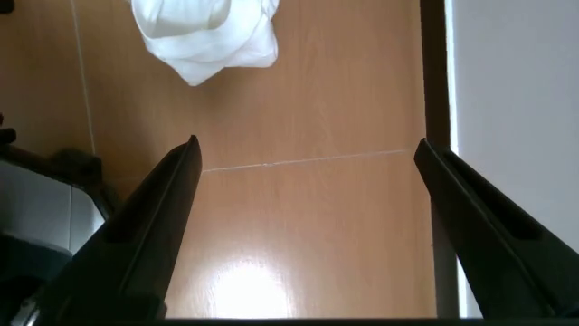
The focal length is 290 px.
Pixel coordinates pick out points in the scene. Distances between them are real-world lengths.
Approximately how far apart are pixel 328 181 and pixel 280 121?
8.02 inches

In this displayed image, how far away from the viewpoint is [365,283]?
2.479ft

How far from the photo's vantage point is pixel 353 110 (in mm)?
777

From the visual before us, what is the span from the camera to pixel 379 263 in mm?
760

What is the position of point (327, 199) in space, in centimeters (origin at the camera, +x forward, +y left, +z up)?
(78.6, -10.6, -9.6)

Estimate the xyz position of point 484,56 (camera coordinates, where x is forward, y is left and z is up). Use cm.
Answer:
(59.3, -40.2, 22.0)

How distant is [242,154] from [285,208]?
0.178m

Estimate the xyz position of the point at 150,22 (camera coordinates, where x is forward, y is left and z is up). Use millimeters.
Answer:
(333, 159, 163)

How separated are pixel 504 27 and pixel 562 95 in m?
0.165

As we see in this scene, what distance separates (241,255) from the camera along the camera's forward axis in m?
0.710

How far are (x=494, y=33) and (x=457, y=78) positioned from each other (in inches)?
4.86

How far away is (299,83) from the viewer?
2.445 feet

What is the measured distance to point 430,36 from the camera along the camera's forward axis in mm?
724

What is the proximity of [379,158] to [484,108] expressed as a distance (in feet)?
0.894

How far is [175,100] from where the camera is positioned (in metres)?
0.699

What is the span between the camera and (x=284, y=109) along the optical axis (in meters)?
0.747

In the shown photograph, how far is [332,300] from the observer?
0.753 m

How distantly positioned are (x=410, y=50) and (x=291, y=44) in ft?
1.027
